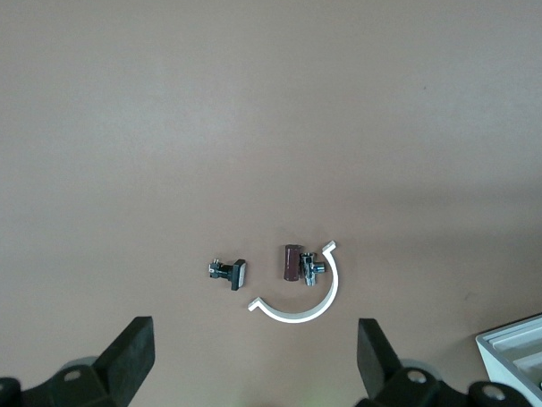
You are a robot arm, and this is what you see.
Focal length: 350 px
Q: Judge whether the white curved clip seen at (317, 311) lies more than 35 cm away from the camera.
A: yep
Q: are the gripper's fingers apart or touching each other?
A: apart
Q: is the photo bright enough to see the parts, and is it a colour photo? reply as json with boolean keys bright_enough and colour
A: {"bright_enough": true, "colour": true}
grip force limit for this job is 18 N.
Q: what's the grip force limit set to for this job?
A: 18 N
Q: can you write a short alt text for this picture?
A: a few small dark parts and a curved white piece lie on a plain beige surface between two black gripper fingers.
